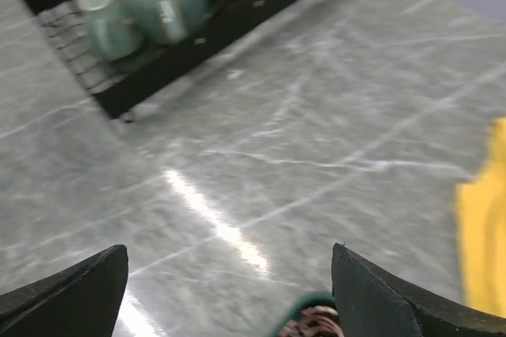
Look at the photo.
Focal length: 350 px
Prompt: How far forward, along the gripper's axis, is the teal mug at (167, 19) from the tips of the jaws?
Response: 369 mm

Prompt: By how much, and which way, is the teal mug at (167, 19) off to the side of the gripper?
Response: left 85 mm

Prompt: In this image, how far are the gripper's fingertips from the grey-green mug at (113, 34)?
Response: 437 mm

